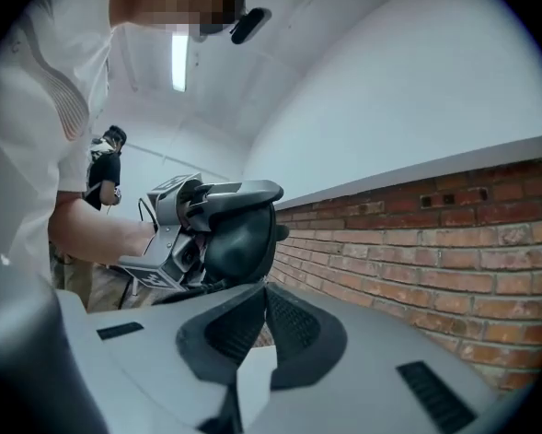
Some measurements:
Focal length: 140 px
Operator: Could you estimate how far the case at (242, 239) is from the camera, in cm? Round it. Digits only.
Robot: 12
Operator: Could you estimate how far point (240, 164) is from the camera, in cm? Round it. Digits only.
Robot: 260
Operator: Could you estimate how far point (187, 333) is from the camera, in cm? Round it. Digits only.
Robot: 4
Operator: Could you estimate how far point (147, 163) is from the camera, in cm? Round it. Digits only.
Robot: 174
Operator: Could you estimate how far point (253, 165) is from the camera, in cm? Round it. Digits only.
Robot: 195
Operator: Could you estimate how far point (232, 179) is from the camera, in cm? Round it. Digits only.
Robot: 248
